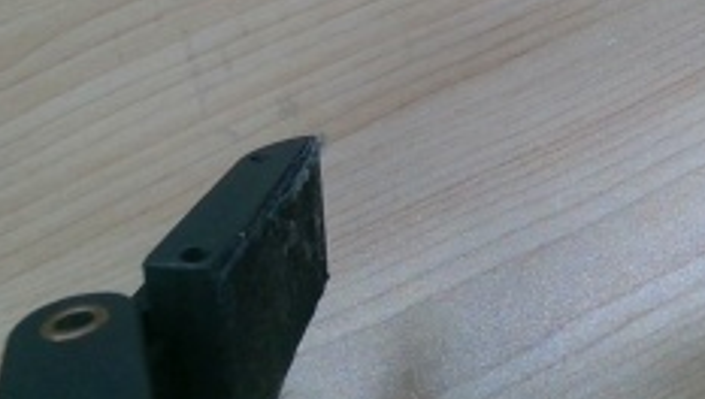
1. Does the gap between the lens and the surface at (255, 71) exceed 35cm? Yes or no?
No
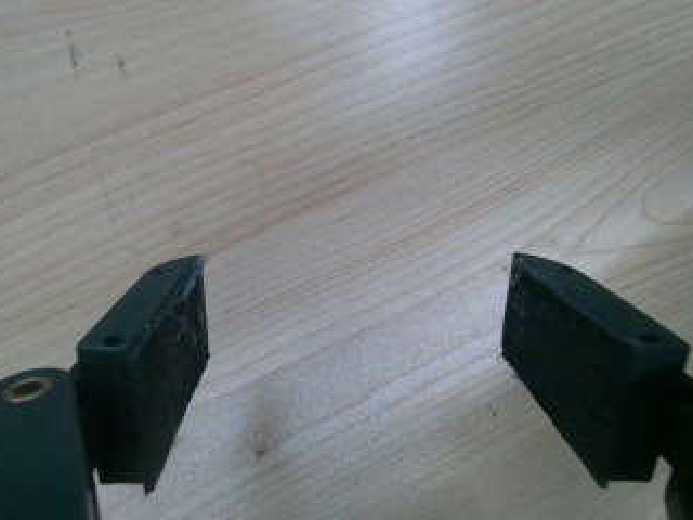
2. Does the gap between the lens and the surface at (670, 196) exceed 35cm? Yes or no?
No
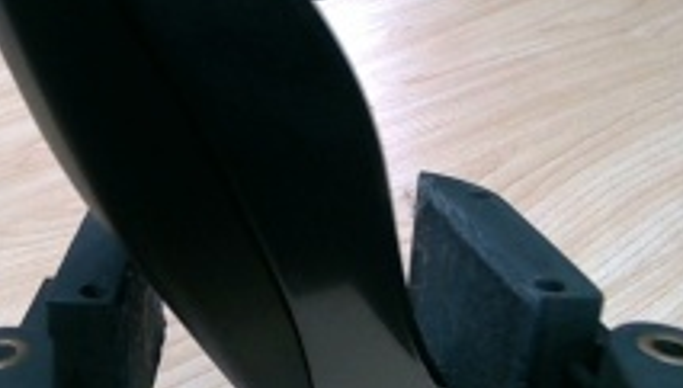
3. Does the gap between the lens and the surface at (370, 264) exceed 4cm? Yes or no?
Yes
